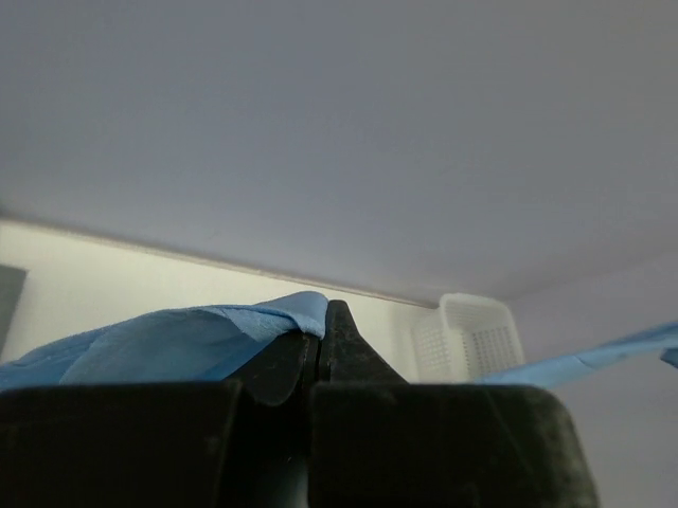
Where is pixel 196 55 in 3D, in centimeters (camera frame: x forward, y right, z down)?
(26.9, -9.5, -13.4)

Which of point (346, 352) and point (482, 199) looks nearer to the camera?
point (346, 352)

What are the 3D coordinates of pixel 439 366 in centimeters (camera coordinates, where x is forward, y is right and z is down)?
(74.4, 17.5, 19.2)

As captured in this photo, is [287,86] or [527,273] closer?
[287,86]

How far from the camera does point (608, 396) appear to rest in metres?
0.740

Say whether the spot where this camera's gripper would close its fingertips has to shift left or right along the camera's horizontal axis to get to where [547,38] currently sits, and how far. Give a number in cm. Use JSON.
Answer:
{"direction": "right", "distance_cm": 14.5}

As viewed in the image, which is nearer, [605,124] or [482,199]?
[605,124]

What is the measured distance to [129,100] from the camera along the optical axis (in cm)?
30.1

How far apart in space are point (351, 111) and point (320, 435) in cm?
32.5

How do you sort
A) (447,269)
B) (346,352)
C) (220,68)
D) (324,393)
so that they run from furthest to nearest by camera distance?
(447,269)
(220,68)
(346,352)
(324,393)

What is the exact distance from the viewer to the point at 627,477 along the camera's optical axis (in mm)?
697

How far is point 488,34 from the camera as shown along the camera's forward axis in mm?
270

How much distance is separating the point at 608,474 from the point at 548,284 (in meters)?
0.348

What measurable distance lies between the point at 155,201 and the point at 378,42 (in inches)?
11.29

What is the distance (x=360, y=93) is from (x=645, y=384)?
2.372 feet

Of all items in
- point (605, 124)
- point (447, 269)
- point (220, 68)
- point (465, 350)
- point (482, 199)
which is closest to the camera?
point (220, 68)

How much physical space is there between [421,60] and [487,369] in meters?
0.773

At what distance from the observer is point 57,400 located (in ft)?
0.108

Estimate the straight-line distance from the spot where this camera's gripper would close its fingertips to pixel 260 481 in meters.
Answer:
0.101

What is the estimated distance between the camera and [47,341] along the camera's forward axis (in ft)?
1.379

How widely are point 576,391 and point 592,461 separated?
0.123 metres

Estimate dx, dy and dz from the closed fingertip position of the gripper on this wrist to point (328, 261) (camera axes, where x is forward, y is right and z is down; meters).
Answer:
(0.477, -0.014, -0.013)

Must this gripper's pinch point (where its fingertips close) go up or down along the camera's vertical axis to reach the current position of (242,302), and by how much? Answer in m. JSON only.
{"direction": "down", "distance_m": 0.044}

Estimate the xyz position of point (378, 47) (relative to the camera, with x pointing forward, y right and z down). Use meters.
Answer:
(0.273, 0.024, -0.141)

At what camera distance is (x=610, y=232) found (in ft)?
1.957

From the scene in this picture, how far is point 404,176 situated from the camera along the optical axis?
422mm

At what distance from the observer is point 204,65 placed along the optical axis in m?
0.277
